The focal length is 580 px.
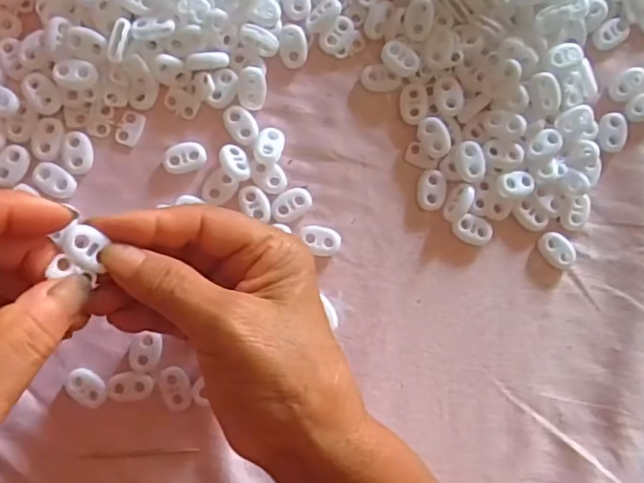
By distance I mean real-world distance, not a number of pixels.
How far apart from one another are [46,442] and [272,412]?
14.5 centimetres

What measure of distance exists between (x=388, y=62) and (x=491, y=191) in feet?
0.29

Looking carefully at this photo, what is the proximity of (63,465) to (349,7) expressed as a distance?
286 mm

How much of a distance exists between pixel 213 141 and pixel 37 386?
0.513 feet

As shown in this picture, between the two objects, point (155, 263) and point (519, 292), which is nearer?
point (155, 263)

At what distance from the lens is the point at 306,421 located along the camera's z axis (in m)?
0.22

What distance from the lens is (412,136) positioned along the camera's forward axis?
32.0 cm

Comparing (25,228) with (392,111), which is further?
(392,111)

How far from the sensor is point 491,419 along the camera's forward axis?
1.036ft

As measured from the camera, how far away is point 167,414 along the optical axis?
297 mm

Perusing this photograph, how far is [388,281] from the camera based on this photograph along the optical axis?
12.41 inches

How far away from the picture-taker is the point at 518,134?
310 millimetres

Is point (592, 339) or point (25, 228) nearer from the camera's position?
point (25, 228)

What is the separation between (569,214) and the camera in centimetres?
32.1

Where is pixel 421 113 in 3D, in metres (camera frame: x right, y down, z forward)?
(0.054, -0.070, 0.316)

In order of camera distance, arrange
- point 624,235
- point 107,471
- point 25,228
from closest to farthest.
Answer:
point 25,228, point 107,471, point 624,235

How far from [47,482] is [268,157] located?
200 millimetres

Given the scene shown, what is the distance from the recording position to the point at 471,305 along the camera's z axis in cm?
32.0

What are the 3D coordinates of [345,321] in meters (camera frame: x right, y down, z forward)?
(0.013, 0.043, 0.311)

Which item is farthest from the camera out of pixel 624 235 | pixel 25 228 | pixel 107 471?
pixel 624 235

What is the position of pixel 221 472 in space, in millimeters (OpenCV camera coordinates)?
(-52, 120, 300)

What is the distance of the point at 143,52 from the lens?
300 mm

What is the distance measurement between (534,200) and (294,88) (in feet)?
0.48
